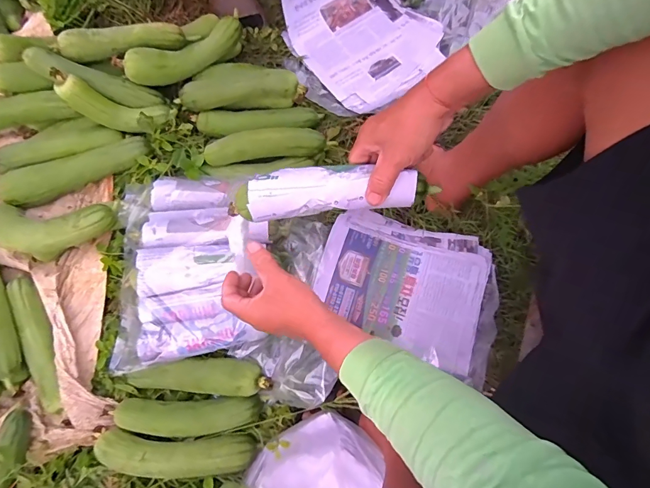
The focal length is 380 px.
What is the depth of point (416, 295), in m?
0.637
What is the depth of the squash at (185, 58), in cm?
75.7
